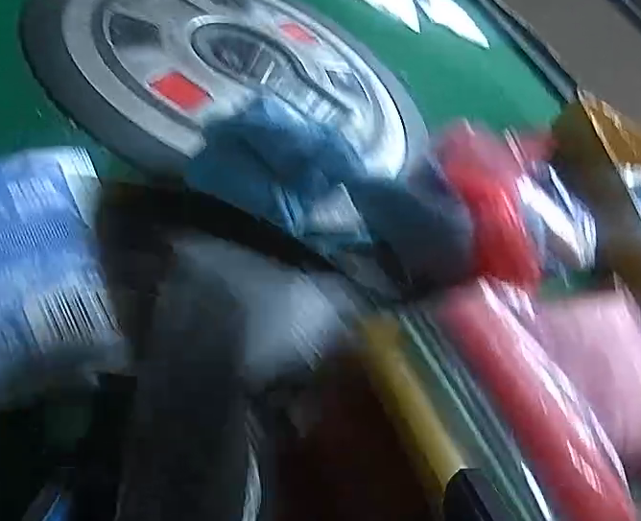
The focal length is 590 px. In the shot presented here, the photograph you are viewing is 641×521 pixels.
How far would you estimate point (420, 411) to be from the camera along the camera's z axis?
0.440ft

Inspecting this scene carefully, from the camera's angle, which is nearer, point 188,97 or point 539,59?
point 188,97

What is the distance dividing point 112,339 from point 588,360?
0.470ft

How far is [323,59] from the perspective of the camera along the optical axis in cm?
34.0

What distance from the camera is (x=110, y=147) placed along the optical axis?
0.201m

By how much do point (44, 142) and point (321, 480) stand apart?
14.6 centimetres

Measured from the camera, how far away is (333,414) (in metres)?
0.145

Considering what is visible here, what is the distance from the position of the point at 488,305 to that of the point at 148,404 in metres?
0.100

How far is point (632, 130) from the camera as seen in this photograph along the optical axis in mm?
475

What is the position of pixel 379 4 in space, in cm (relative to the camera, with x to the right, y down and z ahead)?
(5.4, -22.3, 47.7)

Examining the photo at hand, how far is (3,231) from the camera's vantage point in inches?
5.24

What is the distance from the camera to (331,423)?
0.473 ft

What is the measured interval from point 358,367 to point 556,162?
0.370m

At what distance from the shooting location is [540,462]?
133 mm

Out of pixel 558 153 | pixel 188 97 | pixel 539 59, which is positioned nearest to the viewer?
pixel 188 97

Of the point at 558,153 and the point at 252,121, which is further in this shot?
the point at 558,153

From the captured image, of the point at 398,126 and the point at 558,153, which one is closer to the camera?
the point at 398,126

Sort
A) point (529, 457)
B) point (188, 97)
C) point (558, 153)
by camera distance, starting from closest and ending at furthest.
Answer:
point (529, 457)
point (188, 97)
point (558, 153)

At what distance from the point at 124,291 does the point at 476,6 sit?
2.239 feet

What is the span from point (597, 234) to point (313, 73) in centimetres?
22.3

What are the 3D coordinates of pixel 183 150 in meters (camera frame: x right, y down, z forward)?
(-0.052, -0.043, 0.219)

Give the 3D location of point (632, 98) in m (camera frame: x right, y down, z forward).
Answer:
(0.704, -0.374, 1.160)

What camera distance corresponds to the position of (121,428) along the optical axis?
0.101 metres
